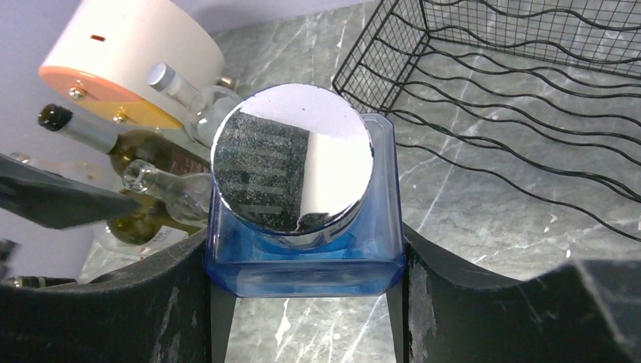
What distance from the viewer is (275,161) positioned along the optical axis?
0.250ft

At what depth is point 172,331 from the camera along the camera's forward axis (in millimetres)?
79

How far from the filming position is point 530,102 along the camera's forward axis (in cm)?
42.9

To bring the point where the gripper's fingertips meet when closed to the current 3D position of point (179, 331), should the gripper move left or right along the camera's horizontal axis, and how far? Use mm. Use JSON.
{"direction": "left", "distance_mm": 32}

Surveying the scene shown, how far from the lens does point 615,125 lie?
0.382 meters

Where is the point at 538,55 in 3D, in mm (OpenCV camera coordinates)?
(290, -170, 444)

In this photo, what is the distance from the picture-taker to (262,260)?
91 millimetres

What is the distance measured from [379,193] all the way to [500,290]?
0.192ft

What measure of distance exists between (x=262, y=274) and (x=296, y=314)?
403mm

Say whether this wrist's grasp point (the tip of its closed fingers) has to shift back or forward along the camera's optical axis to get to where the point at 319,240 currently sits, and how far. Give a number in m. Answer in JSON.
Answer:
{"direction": "back", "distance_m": 0.068}

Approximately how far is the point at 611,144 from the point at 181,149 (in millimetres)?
542

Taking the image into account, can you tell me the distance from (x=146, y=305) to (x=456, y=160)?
1.431 ft

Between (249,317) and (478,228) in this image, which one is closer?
(478,228)

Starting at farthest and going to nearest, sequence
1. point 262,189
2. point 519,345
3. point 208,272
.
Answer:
point 208,272, point 262,189, point 519,345

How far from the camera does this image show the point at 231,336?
49.2 centimetres

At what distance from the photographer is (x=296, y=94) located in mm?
81

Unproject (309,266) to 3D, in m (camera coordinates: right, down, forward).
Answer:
(-0.005, 0.024, 0.092)

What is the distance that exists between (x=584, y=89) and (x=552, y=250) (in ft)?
0.686

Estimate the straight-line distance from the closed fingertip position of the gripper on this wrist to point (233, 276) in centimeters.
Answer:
5.9

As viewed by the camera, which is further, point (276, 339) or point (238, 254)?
point (276, 339)

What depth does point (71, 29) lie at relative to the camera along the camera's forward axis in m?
0.487

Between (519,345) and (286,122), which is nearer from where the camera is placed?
(519,345)

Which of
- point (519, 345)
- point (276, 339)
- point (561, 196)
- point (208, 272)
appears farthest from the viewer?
point (276, 339)

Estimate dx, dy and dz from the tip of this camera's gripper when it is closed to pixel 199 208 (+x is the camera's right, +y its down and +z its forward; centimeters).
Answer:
(-13.2, 1.2, 20.8)

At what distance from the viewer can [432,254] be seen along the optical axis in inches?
3.64

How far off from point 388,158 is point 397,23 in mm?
534

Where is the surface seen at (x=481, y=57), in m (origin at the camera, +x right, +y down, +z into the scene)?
(0.227, -0.179, 0.477)
